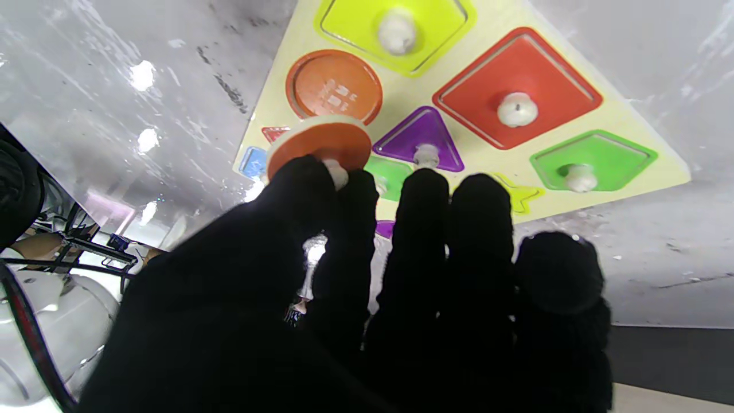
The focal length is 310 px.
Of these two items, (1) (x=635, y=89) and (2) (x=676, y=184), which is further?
(2) (x=676, y=184)

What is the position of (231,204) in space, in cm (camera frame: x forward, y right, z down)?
(33.3, -14.8, 0.2)

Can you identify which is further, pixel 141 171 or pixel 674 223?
pixel 141 171

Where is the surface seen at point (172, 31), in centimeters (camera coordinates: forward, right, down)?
(14.5, -9.2, -7.9)

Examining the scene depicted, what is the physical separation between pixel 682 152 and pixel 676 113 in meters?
0.027

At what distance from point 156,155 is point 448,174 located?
24.9 cm

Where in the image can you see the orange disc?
(320,144)

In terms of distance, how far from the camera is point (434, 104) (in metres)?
0.139

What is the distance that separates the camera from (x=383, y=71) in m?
0.131

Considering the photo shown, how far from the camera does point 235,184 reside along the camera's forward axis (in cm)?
28.2

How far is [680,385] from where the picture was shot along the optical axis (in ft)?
1.088

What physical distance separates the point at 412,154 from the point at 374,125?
0.028 m

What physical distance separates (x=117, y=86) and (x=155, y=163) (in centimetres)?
10.5

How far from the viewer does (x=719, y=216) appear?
16.7 centimetres

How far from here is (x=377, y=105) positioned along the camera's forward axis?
148 millimetres

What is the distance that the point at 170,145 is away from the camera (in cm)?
24.8

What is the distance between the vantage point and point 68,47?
6.77 inches
